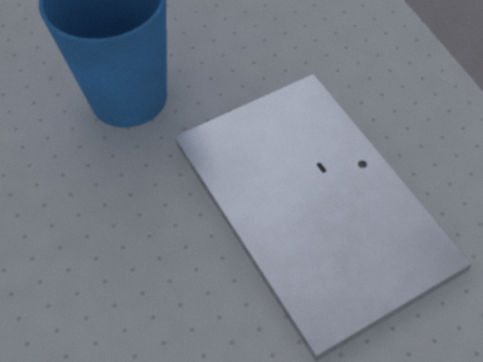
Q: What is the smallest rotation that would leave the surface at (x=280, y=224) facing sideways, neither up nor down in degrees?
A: 90 deg
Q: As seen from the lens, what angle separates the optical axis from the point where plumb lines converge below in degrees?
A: 34 deg
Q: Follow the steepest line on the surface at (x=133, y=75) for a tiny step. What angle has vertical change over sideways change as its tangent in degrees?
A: 83 deg
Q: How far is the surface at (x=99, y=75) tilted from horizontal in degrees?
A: 83 deg
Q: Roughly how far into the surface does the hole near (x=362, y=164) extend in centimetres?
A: 0.6 cm
